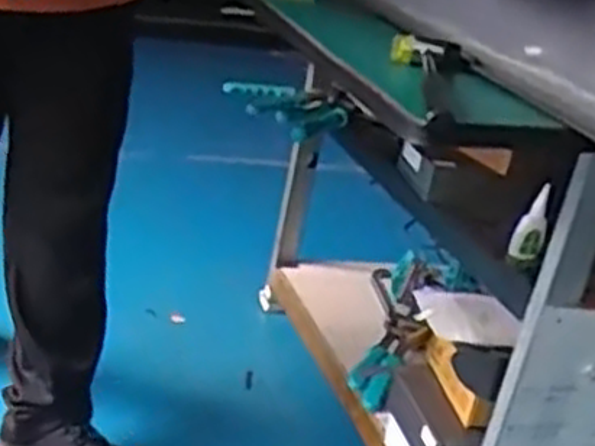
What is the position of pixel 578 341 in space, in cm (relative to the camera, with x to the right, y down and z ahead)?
(33.5, 14.5, 125.0)

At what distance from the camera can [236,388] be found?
1.850 meters

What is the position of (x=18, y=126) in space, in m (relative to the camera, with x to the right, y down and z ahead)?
(-0.410, -0.143, 1.413)

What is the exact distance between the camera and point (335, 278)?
202.0 centimetres

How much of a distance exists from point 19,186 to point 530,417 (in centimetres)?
77.9

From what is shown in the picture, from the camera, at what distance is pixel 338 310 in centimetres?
195.9

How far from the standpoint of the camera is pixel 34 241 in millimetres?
1443

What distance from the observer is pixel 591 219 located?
3.893ft

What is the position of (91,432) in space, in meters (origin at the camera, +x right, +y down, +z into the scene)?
(-0.303, 0.309, 1.413)

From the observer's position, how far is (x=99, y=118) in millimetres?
1391

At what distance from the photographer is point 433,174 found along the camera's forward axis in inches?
58.05

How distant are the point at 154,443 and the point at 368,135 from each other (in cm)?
64.0

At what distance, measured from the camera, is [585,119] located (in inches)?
36.90

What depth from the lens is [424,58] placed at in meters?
1.066

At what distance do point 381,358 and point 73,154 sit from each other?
2.206ft
